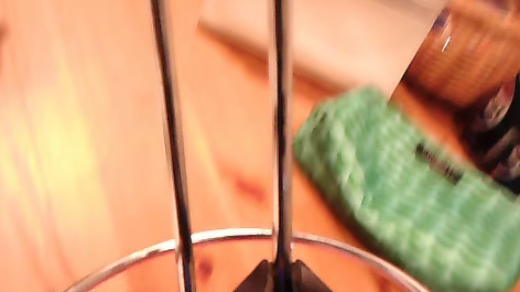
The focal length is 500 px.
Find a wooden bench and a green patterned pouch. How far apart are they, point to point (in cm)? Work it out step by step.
Wooden bench: pixel (46, 125), depth ≈ 38.2 cm
Green patterned pouch: pixel (410, 196), depth ≈ 43.9 cm
Difference in the image plane ≈ 29.9 cm
Depth difference = 43.9 - 38.2 = 5.7 cm
Total distance = √(difference in the image plane² + depth difference²) = √(29.9² + 5.7²) = 30.4 cm
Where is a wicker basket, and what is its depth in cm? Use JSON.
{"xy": [488, 25], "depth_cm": 51.2}
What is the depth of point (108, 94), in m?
0.42
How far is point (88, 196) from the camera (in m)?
0.36
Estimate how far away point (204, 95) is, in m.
0.47
